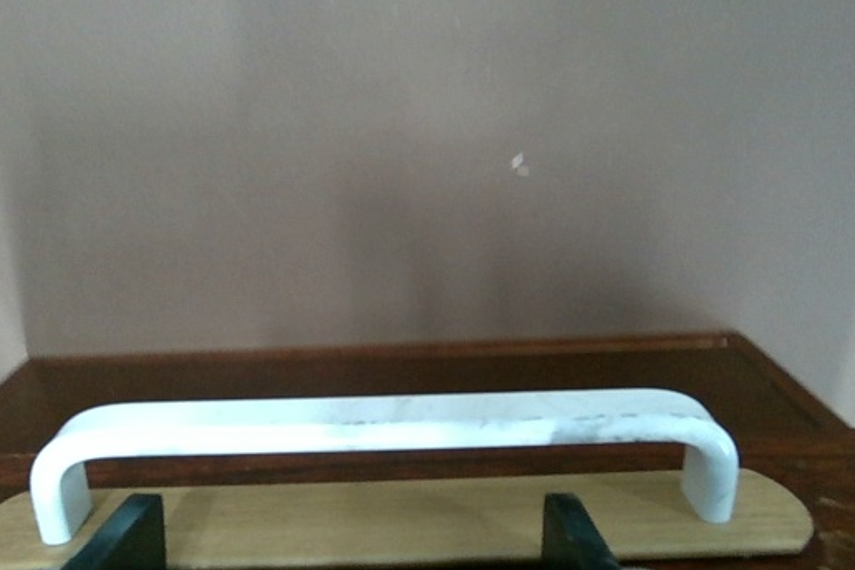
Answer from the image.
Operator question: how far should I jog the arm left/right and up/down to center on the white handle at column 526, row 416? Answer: Slide 4.0 cm right and 3.4 cm up.
